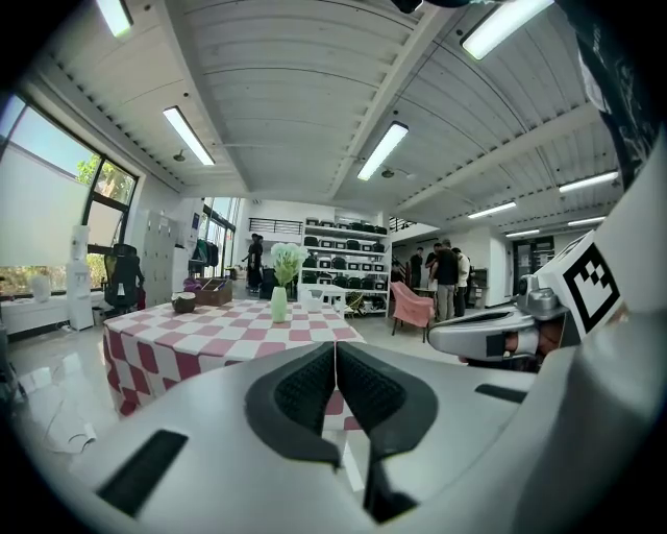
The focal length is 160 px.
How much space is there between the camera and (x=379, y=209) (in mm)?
3909

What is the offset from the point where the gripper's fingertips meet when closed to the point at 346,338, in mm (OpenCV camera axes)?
(27, 154, 318)

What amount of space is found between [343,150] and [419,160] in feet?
4.170

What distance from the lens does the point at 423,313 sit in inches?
83.12

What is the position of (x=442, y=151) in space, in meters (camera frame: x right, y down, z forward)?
(1.660, -1.770, 1.813)

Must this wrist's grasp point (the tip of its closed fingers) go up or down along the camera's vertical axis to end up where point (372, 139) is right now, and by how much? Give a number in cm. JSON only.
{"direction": "up", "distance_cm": 188.1}

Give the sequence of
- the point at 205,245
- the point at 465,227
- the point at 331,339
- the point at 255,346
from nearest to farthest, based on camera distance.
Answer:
the point at 255,346
the point at 331,339
the point at 205,245
the point at 465,227

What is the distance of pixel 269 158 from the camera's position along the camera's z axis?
2.318 metres

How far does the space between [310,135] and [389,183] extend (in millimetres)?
1876

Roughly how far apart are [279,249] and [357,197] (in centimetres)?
374.2

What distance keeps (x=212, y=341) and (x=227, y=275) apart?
6.086 metres

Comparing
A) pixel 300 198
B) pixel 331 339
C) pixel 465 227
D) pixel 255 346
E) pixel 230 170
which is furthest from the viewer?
pixel 465 227

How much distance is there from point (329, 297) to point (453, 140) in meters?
3.105

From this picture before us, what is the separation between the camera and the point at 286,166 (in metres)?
2.599

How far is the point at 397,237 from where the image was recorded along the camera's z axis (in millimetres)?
5398

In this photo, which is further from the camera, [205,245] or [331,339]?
[205,245]

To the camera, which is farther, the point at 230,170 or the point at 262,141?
the point at 230,170

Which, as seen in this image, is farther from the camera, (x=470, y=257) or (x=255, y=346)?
(x=470, y=257)

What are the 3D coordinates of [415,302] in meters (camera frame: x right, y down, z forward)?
(1.208, 0.547, 2.169)

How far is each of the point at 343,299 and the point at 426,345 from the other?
140.1cm

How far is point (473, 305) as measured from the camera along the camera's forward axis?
4.023m

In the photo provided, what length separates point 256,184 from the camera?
315.4cm

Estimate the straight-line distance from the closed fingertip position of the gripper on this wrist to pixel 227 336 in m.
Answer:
0.402

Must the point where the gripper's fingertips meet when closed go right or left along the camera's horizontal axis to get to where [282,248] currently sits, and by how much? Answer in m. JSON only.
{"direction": "left", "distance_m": 0.182}

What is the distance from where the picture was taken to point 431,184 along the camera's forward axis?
8.618 feet

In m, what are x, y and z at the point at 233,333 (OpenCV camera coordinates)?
(-0.282, 0.188, 0.378)

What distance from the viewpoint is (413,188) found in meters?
3.025
